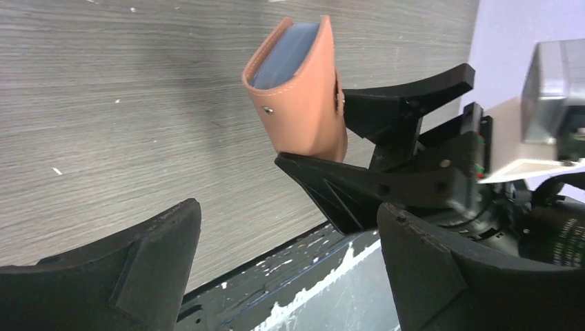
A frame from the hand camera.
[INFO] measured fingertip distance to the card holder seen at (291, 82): 6 cm
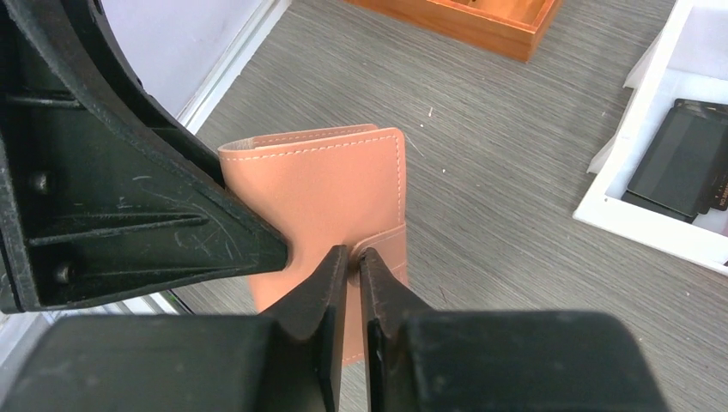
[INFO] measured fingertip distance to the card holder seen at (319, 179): 3 cm
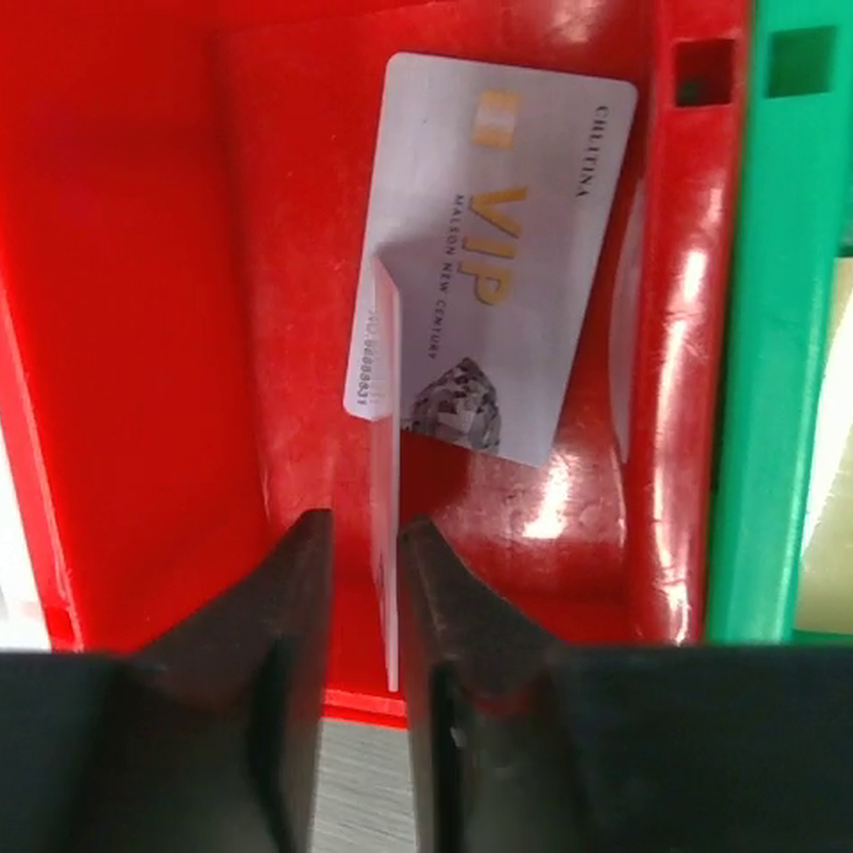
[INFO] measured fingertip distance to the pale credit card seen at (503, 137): 9 cm
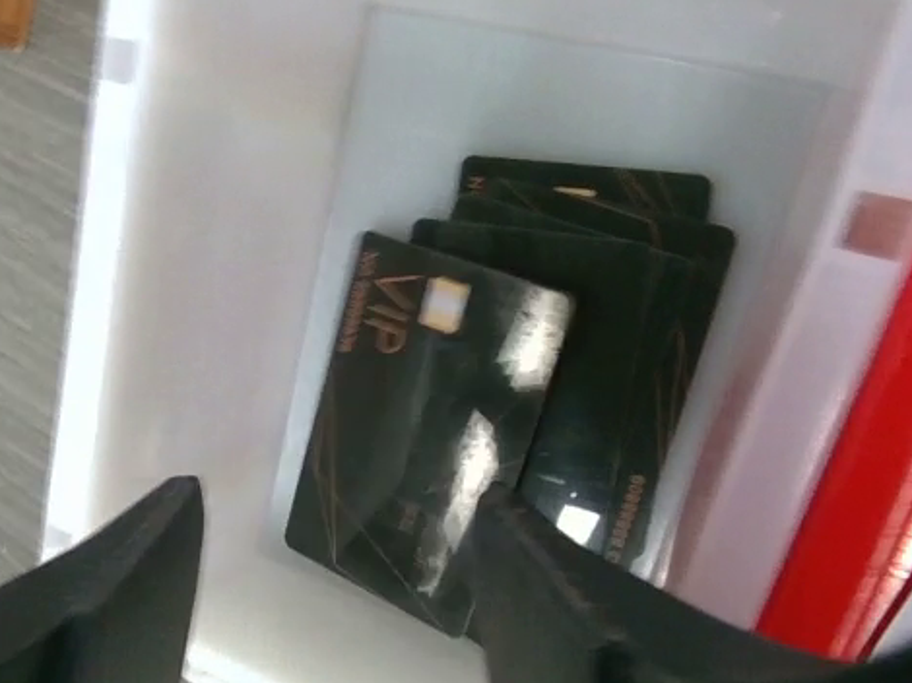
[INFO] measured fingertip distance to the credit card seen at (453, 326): 6 cm
